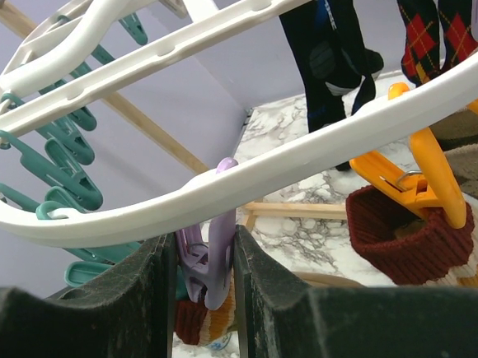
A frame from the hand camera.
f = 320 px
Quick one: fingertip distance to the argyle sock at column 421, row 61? 331 mm
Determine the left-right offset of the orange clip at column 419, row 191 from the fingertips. right: 86 mm
